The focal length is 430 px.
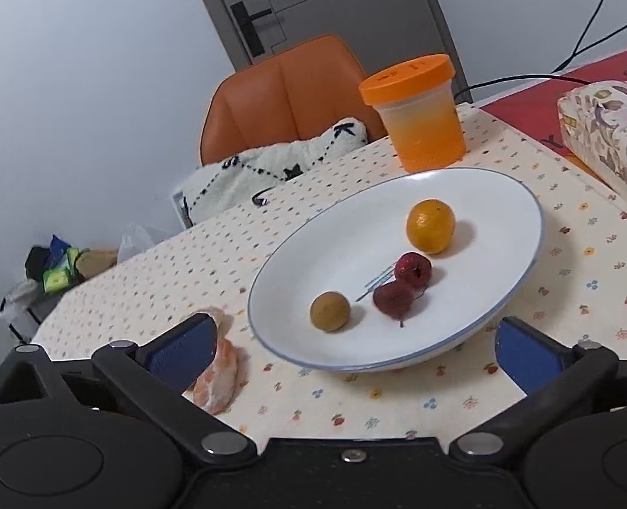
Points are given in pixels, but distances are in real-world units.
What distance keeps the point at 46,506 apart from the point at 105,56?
195.1 cm

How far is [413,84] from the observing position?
0.393 meters

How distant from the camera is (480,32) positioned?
4.484 feet

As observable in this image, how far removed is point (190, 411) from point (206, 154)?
3.442 ft

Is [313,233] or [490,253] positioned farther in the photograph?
[313,233]

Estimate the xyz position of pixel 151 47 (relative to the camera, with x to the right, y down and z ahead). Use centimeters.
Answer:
(-69.5, -83.7, 157.9)

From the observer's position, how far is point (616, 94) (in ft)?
0.839

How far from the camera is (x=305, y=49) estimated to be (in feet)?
3.206

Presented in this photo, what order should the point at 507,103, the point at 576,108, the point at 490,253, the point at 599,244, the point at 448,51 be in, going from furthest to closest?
the point at 448,51, the point at 507,103, the point at 576,108, the point at 490,253, the point at 599,244

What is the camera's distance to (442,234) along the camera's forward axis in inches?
11.67

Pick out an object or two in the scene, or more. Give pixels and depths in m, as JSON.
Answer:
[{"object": "orange-lidded tub", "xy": [418, 114], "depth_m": 0.416}, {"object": "white plate", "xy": [494, 202], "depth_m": 0.297}, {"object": "brown longan", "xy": [330, 310], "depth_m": 0.287}]

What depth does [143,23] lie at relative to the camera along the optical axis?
1.527m

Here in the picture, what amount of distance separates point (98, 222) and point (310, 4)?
1369 millimetres

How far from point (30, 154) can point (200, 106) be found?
35.14 inches

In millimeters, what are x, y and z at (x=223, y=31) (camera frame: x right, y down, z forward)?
(-383, -887, 1574)

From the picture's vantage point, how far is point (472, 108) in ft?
1.770

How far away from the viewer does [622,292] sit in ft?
0.672

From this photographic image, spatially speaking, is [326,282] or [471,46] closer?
[326,282]
